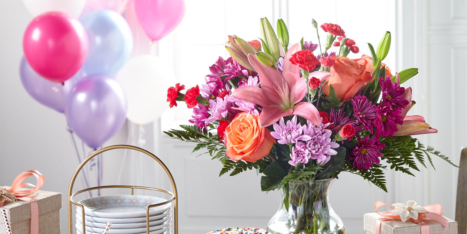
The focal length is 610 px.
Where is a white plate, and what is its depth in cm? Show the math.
Pixel: (121, 220)
Opposite edges: (77, 217), (171, 210)
Apparent size = sqrt((171 - 77)^2 + (217 - 210)^2) = 94 px
Real size: about 19.3 cm
Distance = focal length * real size / apparent size = 610 * 19.3 / 94 = 125.2 cm
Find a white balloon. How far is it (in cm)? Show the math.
Pixel: (145, 87)
Opposite edges: (143, 124), (147, 54)
Apparent size = sqrt((147 - 143)^2 + (124 - 54)^2) = 70 px
Real size: about 27.7 cm
Distance = focal length * real size / apparent size = 610 * 27.7 / 70 = 241.4 cm
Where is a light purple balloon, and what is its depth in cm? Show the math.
Pixel: (95, 109)
Opposite edges: (90, 147), (101, 75)
Apparent size = sqrt((101 - 90)^2 + (147 - 75)^2) = 73 px
Real size: about 26.3 cm
Distance = focal length * real size / apparent size = 610 * 26.3 / 73 = 219.8 cm
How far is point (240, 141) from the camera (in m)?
1.257
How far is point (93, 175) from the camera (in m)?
2.682
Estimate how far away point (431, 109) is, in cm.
275.4
